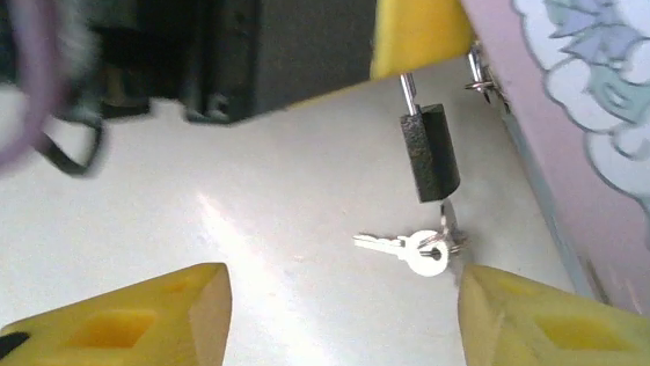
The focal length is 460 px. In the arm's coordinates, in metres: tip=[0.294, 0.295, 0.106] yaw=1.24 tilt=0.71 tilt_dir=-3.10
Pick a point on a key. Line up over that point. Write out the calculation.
Key: pixel (409, 247)
Spot straight below the gripper: (414, 249)
Error right in the picture ≈ -0.002 m
Error up in the picture ≈ 0.002 m
Picture right, in the arm's axes = (cos(yaw), sin(yaw)) = (cos(1.24), sin(1.24)) = (0.325, 0.946)
Picture up, in the arm's axes = (-sin(yaw), cos(yaw)) = (-0.946, 0.325)
Move = error right × picture right + error up × picture up = -0.002 × (0.325, 0.946) + 0.002 × (-0.946, 0.325) = (-0.003, -0.001) m
New position = tip + move = (0.294, 0.295) + (-0.003, -0.001) = (0.291, 0.294) m
Distance to move = √((-0.003)² + (-0.001)²) = 0.003 m
Already lined up (within 0.02 m)? 0.003 < 0.02, so yes
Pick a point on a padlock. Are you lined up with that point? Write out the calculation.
Padlock: pixel (430, 152)
Spot straight below the gripper: (414, 249)
Error right in the picture ≈ 0.012 m
Error up in the picture ≈ 0.035 m
Picture right, in the arm's axes = (cos(yaw), sin(yaw)) = (cos(1.24), sin(1.24)) = (0.325, 0.946)
Picture up, in the arm's axes = (-sin(yaw), cos(yaw)) = (-0.946, 0.325)
Move = error right × picture right + error up × picture up = 0.012 × (0.325, 0.946) + 0.035 × (-0.946, 0.325) = (-0.029, 0.023) m
New position = tip + move = (0.294, 0.295) + (-0.029, 0.023) = (0.265, 0.318) m
Distance to move = √((-0.029)² + 0.023²) = 0.037 m
Lined up (within 0.02 m)? 0.037 ≥ 0.02, so no
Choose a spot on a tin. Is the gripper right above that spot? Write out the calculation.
Tin: pixel (619, 78)
Spot straight below the gripper: (414, 249)
Error right in the picture ≈ 0.058 m
Error up in the picture ≈ 0.044 m
Picture right, in the arm's axes = (cos(yaw), sin(yaw)) = (cos(1.24), sin(1.24)) = (0.325, 0.946)
Picture up, in the arm's axes = (-sin(yaw), cos(yaw)) = (-0.946, 0.325)
Move = error right × picture right + error up × picture up = 0.058 × (0.325, 0.946) + 0.044 × (-0.946, 0.325) = (-0.023, 0.069) m
New position = tip + move = (0.294, 0.295) + (-0.023, 0.069) = (0.271, 0.364) m
Distance to move = √((-0.023)² + 0.069²) = 0.073 m
Lined up (within 0.02 m)? 0.073 ≥ 0.02, so no
